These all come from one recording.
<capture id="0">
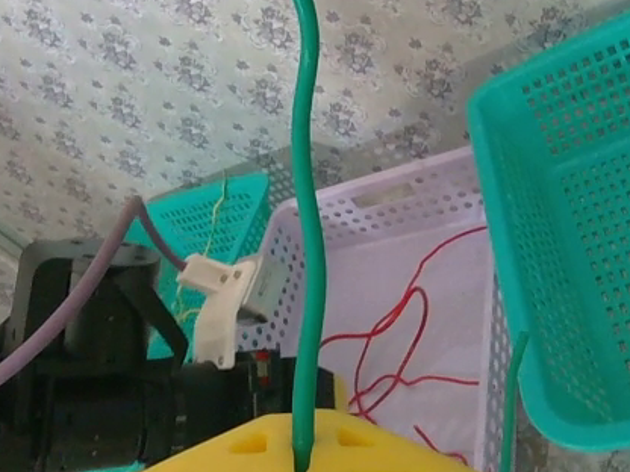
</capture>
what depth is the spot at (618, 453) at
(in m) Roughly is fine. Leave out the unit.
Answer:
0.39
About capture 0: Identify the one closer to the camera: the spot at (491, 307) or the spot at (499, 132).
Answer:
spot at (491, 307)
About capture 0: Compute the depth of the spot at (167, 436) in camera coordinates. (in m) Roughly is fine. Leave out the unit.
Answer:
0.32
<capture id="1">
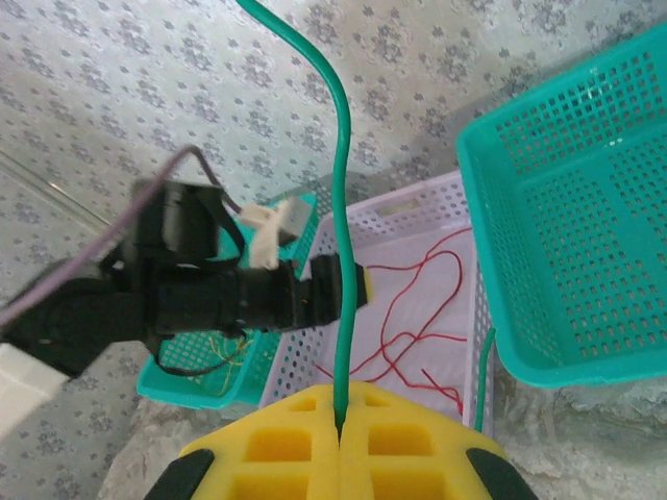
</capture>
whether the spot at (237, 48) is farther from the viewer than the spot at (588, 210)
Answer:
Yes.
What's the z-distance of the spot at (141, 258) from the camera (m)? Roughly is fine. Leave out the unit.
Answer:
0.29
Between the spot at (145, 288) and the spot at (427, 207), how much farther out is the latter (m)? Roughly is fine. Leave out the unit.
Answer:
0.27
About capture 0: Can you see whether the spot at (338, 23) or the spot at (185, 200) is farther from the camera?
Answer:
spot at (185, 200)
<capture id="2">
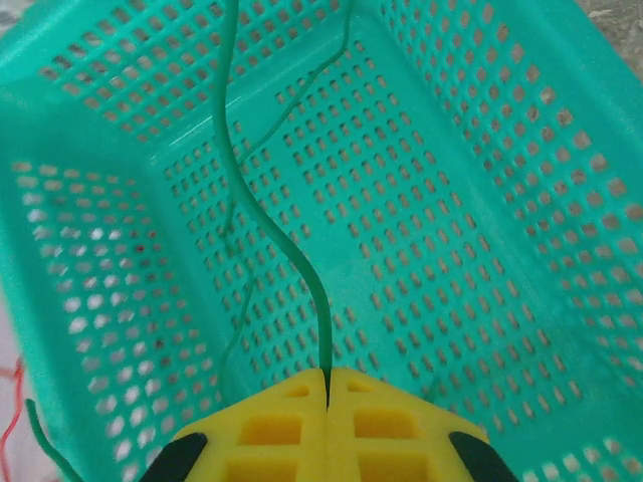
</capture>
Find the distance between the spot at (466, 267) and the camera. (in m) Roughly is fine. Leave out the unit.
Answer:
0.23
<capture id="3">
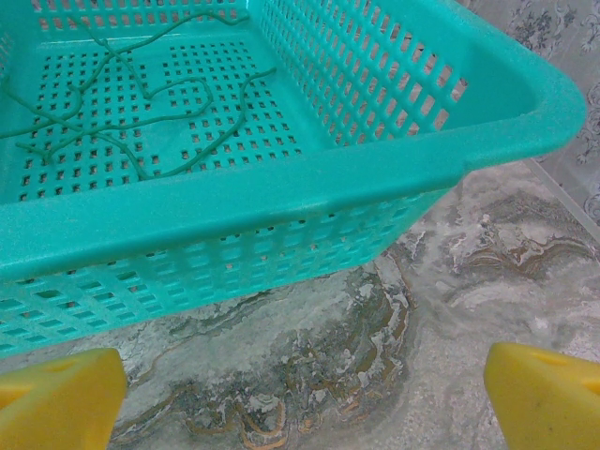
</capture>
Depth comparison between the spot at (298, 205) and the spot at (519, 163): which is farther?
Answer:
spot at (519, 163)
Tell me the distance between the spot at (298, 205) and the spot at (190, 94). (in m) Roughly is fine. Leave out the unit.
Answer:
0.24
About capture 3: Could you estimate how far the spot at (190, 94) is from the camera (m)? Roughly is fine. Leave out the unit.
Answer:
0.28
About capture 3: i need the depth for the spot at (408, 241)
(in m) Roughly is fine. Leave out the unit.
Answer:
0.21
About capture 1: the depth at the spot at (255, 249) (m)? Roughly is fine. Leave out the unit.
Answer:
0.40
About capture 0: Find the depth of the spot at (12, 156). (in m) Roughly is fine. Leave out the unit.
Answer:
0.80
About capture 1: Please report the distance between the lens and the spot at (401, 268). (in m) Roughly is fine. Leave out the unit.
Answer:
0.58
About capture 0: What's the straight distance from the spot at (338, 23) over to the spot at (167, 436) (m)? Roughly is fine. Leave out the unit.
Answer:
0.42
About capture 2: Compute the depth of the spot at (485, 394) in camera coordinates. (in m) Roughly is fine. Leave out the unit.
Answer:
0.22
